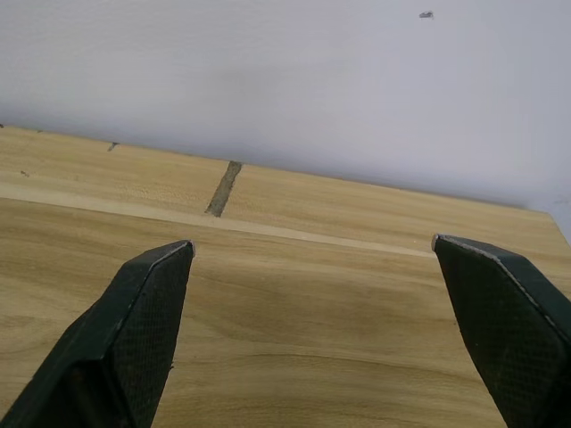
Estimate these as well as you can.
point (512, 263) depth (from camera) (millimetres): 73
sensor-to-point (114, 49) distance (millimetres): 180
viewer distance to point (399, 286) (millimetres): 165
